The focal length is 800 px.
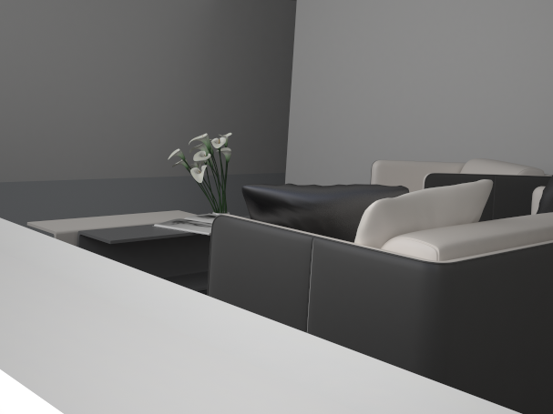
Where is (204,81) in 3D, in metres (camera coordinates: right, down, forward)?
(-0.86, -1.49, 9.50)

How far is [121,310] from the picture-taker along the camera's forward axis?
1.77ft

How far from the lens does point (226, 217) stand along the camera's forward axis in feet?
8.74

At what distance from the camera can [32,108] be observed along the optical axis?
8.16 m

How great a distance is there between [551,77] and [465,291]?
4.62 metres

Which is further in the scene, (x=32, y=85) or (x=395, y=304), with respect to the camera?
(x=32, y=85)

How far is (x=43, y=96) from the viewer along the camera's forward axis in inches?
323

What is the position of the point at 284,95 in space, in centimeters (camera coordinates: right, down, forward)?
(10, -144, 1038)

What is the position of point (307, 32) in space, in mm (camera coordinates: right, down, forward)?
(324, -1840, 8316)

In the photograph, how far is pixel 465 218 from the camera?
249cm

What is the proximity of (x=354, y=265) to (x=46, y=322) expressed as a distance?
1.80 m

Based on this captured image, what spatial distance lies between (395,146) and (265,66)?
311cm

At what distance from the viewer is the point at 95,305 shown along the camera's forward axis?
549 millimetres

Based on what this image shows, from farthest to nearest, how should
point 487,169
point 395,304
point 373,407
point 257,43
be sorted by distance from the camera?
point 257,43
point 487,169
point 395,304
point 373,407

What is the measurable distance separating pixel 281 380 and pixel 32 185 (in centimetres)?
794

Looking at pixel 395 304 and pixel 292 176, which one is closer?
pixel 395 304

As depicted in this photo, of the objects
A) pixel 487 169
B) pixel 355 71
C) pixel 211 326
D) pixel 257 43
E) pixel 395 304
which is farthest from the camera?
pixel 257 43

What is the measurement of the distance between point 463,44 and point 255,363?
663 cm

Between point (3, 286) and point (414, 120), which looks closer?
point (3, 286)

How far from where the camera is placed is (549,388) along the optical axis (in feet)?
8.46

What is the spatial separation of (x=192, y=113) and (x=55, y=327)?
9.08 m

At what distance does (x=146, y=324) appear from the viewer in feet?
1.68

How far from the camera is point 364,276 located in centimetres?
225
